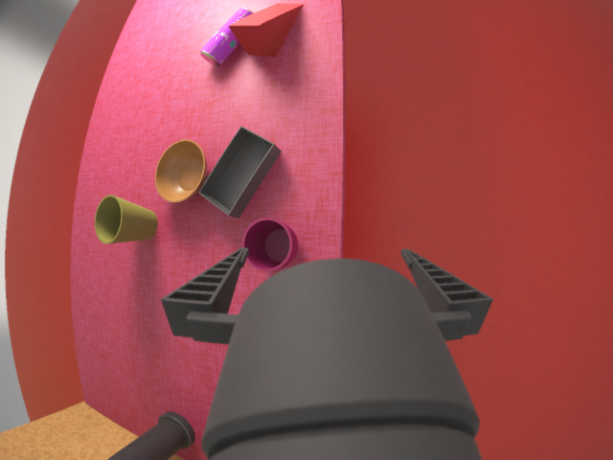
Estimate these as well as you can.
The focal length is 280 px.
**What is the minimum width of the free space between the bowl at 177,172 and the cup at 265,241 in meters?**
~0.13 m

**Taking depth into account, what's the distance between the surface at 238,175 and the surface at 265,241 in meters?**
~0.12 m

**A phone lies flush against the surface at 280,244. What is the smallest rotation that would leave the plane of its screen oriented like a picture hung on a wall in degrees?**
~90 deg

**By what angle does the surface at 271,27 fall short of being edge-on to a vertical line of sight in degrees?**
~0 deg

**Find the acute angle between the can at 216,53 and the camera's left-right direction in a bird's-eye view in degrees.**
~53 deg

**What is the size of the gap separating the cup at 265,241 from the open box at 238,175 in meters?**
~0.05 m

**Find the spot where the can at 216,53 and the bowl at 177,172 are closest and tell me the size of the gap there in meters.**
~0.17 m

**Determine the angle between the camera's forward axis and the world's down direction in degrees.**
~14 deg

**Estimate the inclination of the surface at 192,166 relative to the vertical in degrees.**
~89 deg

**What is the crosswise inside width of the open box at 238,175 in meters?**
~0.07 m

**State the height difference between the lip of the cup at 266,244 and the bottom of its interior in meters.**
~0.06 m

